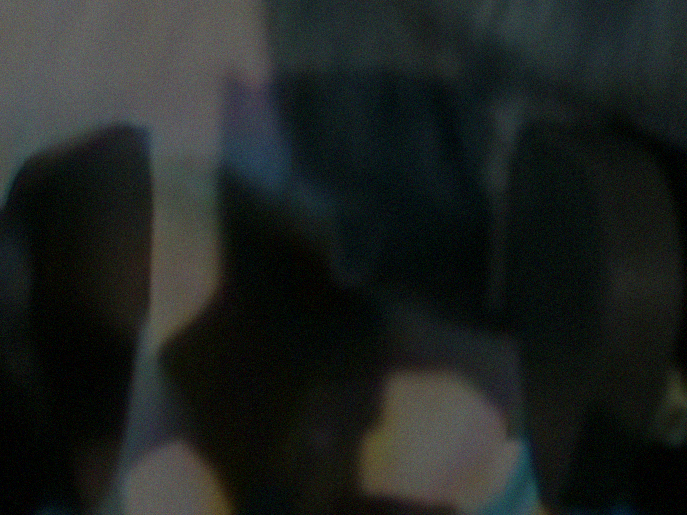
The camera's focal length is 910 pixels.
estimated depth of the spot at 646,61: 11.7 cm
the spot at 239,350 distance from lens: 12.0 cm
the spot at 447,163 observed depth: 11.6 cm
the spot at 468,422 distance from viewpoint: 12.2 cm
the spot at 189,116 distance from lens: 11.6 cm
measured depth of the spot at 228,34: 11.5 cm
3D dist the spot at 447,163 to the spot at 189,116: 3.3 cm
